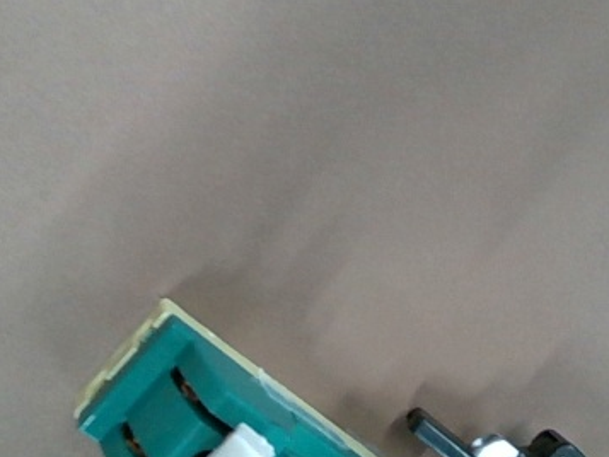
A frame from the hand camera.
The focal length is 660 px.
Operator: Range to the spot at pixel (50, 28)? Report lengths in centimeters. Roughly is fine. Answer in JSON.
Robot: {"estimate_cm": 20}
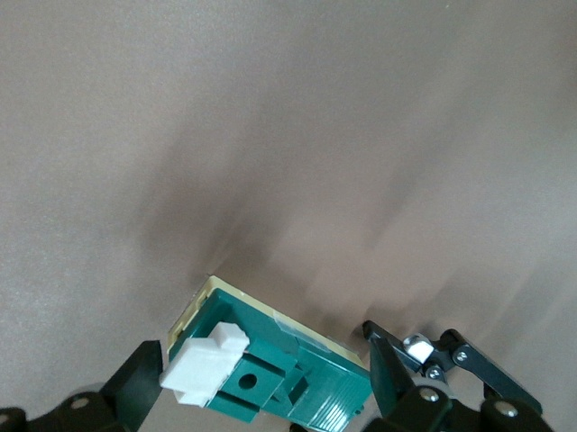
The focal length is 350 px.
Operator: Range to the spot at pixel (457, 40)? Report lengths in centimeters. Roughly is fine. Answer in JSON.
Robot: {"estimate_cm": 19}
